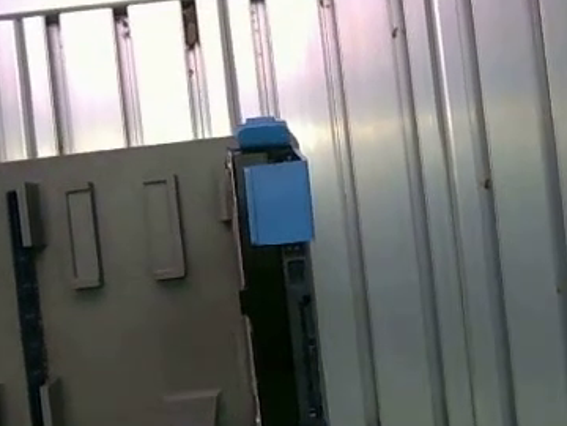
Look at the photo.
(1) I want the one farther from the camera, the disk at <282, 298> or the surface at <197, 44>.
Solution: The surface at <197, 44>, by depth.
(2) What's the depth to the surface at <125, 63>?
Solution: About 36.4 cm.
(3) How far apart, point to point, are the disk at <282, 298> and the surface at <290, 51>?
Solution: Straight line: 20.2 cm.
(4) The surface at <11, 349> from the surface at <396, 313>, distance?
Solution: Around 22.2 cm, point to point.
